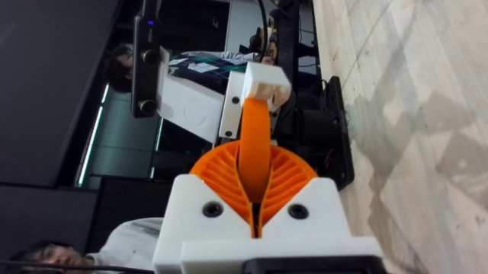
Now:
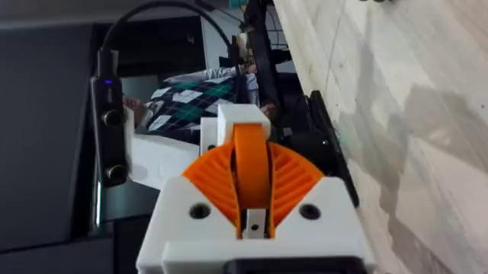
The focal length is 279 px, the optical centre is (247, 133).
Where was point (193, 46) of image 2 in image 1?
[215, 31]
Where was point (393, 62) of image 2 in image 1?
[418, 47]
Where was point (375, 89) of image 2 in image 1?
[395, 72]
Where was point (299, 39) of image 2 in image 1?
[330, 29]
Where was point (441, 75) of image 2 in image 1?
[460, 57]
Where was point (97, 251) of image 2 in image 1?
[79, 203]
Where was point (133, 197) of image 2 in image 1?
[121, 160]
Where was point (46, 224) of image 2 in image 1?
[35, 166]
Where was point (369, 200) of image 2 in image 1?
[363, 177]
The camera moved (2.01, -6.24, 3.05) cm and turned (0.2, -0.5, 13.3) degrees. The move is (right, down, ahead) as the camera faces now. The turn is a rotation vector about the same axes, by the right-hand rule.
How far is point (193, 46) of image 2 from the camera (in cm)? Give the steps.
Match in image 1: (215, 31)
Lens distortion: small
Without the rotation = (215, 31) rotated by (-0.2, 0.5, -13.3) degrees = (195, 42)
Disparity in y = 42 − 46 = -4 px, too small to triangulate
Depth ≈ 301.7 cm
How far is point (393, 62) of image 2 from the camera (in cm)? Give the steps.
Match in image 1: (418, 47)
Lens distortion: small
Without the rotation = (418, 47) rotated by (-0.2, 0.5, -13.3) degrees = (397, 10)
Disparity in y = 10 − 62 = -52 px
Pixels from centre = 10 − 133 = -123 px
Depth = (focal length × move down − pixels from centre × move ahead) / disparity = (279 × (-6.24) − (-123) × 3.05) / (-52) = (-1740.96 − (-375.15)) / (-52) = -1365.81 / (-52) = 26.3 cm
